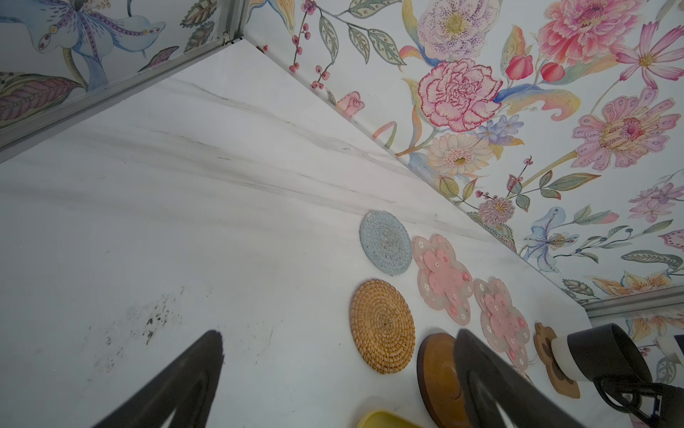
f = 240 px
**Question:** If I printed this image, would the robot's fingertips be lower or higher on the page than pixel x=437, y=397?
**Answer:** The robot's fingertips are higher in the image.

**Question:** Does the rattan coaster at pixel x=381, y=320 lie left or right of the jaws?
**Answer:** My answer: right.

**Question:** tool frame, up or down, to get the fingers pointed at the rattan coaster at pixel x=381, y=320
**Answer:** The gripper should go down.

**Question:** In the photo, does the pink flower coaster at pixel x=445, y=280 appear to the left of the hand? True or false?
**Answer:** False

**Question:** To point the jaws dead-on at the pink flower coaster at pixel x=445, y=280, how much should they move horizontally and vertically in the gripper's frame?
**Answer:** It's 19.6 centimeters right and 21.3 centimeters down.

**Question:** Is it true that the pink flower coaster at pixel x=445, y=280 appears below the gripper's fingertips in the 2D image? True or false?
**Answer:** False.

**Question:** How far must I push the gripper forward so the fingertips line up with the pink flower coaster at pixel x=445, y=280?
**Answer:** About 26.8 centimeters.

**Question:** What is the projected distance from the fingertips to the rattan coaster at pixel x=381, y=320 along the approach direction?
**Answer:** Around 16.1 centimeters to go.

